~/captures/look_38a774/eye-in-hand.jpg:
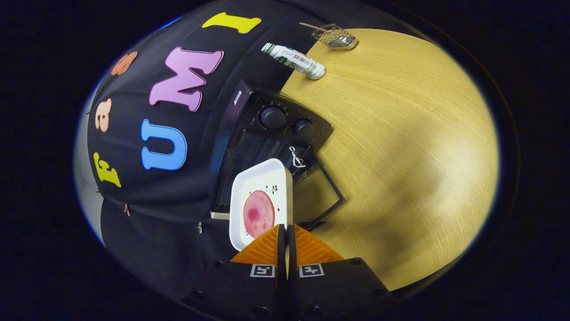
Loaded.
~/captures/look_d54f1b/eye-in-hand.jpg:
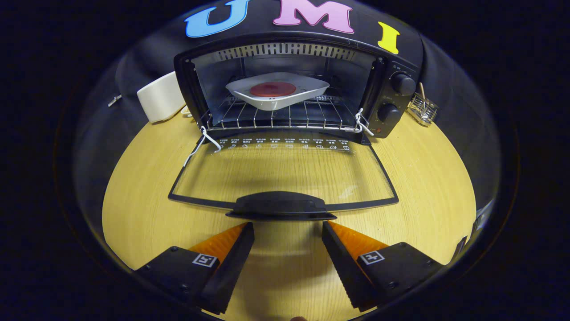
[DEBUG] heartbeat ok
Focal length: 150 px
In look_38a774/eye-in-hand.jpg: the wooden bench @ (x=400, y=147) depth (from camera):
17.7 cm.
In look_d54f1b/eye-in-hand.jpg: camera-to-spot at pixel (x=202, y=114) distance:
16.9 cm.
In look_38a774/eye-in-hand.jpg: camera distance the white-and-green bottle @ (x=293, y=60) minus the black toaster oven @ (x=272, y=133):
4.3 cm.
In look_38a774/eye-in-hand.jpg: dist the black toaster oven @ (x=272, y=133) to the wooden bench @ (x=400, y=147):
21.2 cm.
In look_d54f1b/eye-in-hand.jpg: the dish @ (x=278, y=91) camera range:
18.1 cm.
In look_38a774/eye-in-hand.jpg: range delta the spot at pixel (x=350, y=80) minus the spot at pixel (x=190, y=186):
-51.7 cm.
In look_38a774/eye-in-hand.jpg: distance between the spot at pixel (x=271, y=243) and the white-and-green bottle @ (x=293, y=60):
42.3 cm.
